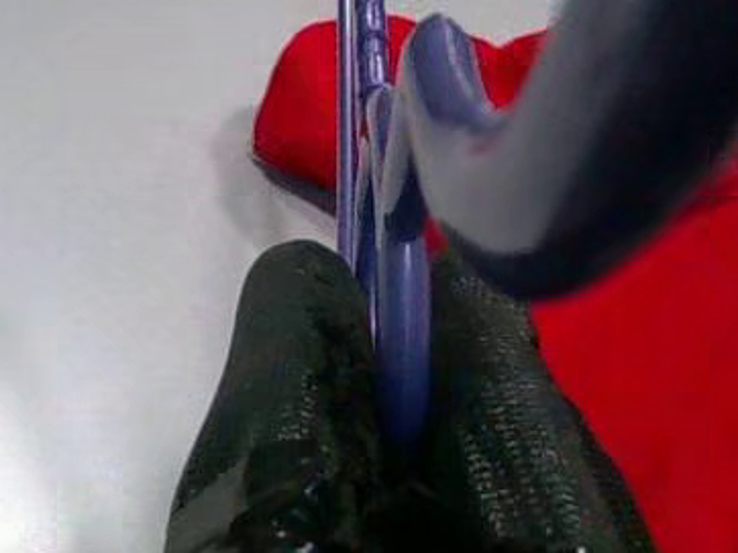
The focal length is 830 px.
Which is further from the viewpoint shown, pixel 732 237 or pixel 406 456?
pixel 732 237

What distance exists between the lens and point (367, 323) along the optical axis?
0.08 metres

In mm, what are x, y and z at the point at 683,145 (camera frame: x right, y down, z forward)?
(17, -7, 45)

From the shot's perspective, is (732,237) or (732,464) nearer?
(732,464)

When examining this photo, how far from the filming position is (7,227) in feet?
0.91

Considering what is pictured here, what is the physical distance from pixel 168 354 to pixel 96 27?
24.2cm

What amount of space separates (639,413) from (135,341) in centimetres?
14.1

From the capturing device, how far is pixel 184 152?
0.33 metres

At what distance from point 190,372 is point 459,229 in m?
0.19

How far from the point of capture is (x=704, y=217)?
25.6cm

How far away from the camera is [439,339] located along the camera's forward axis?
7.2cm

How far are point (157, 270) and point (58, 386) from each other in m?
0.06

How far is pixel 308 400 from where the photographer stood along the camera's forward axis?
6.2 centimetres

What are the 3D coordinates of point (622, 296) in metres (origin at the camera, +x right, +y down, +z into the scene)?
(0.070, 0.006, 0.230)

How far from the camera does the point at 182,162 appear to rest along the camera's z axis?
1.054 ft

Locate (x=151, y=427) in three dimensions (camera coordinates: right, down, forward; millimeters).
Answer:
(-58, 41, 221)

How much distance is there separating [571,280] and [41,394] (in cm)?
20.3

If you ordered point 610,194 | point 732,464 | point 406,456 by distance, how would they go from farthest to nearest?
point 732,464 > point 406,456 > point 610,194

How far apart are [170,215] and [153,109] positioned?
0.260 feet

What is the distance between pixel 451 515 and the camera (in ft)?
0.20

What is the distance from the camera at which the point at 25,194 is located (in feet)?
0.96

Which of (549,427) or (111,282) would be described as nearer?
(549,427)

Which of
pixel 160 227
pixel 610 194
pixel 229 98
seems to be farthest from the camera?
pixel 229 98
